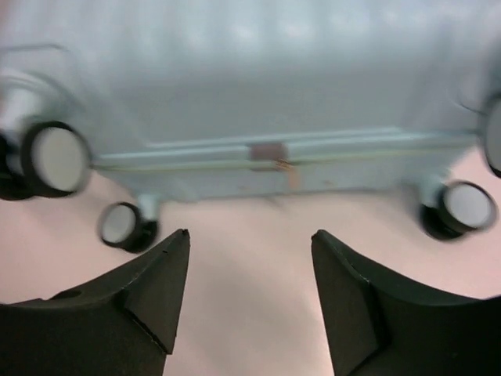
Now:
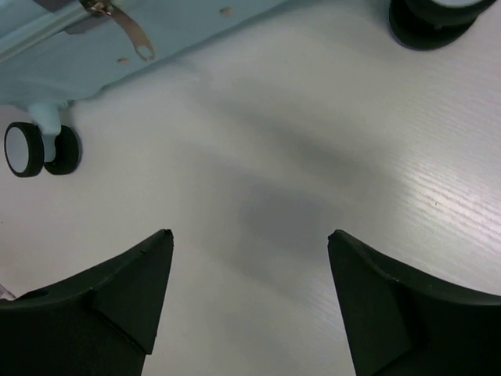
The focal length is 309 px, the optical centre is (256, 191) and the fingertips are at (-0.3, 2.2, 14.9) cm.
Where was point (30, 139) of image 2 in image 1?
[136, 218]
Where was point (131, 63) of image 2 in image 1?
[244, 190]
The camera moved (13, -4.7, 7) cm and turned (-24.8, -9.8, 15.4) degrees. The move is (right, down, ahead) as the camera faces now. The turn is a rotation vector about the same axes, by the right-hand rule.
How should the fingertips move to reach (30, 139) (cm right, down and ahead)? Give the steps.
Same point in image 1: (136, 218)
Lens distortion: small
Corrected for the turn = (136, 218) rotated by (24.8, 9.8, -15.4) degrees = (184, 108)
Shift in x = 184 − 30 = 154 px
Pixels from centre = 184 − 256 = -72 px
Depth = (focal length × move right − pixels from centre × move ahead) ÷ shift = (309 × 13 − (-72) × 7) ÷ 154 = (4017 − (-504)) ÷ 154 = 4521 ÷ 154 = 29.4 cm
Right of the camera ≈ -21.8 cm
Down from the camera ≈ -5.0 cm
Offset = (right, down, depth) − fingertips = (-21.8, -5.0, 29.4) − (-0.3, 2.2, 14.9) = (-21.5, -7.2, 14.5) cm
Would closing now pinch that exact spot? no
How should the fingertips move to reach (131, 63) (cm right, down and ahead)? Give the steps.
Same point in image 1: (244, 190)
Lens distortion: small
Corrected for the turn = (244, 190) rotated by (24.8, 9.8, -15.4) degrees = (279, 44)
Shift in x = 279 − 131 = 148 px
Pixels from centre = 279 − 256 = 23 px
Depth = (focal length × move right − pixels from centre × move ahead) ÷ shift = (309 × 13 − 23 × 7) ÷ 148 = (4017 − 161) ÷ 148 = 3856 ÷ 148 = 26.1 cm
Right of the camera ≈ -10.7 cm
Down from the camera ≈ -10.9 cm
Offset = (right, down, depth) − fingertips = (-10.7, -10.9, 26.1) − (-0.3, 2.2, 14.9) = (-10.4, -13.1, 11.2) cm
Would closing now pinch that exact spot? no
